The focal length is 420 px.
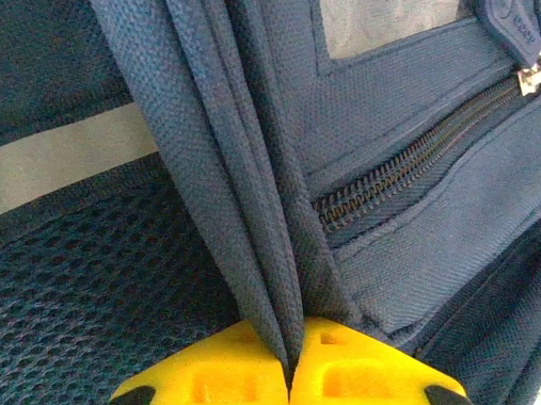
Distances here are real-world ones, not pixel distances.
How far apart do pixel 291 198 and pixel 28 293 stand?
0.057 meters

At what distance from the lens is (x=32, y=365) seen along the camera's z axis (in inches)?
3.43

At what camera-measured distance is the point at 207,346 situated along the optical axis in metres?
0.077

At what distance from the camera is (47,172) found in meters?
0.082

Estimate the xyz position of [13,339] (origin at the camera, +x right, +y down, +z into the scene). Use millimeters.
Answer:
(-52, 28, 85)

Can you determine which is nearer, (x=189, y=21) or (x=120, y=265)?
(x=189, y=21)

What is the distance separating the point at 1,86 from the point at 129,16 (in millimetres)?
32

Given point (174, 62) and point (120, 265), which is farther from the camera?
point (120, 265)

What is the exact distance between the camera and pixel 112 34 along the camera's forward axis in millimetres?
65

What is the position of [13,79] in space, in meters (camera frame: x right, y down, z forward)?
(-0.048, -0.023, 0.077)

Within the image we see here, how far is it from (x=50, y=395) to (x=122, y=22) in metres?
0.078

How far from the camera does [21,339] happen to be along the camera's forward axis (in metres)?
0.086

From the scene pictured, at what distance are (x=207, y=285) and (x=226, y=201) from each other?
37 mm

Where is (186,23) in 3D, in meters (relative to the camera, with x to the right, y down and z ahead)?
(-0.013, -0.028, 0.063)

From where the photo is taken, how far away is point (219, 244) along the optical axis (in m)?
0.074

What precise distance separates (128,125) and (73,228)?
0.025m

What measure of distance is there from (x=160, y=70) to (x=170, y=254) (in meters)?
0.046

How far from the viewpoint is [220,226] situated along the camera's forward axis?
0.073m

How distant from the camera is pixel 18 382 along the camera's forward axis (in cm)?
8.6

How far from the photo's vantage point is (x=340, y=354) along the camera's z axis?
0.240ft
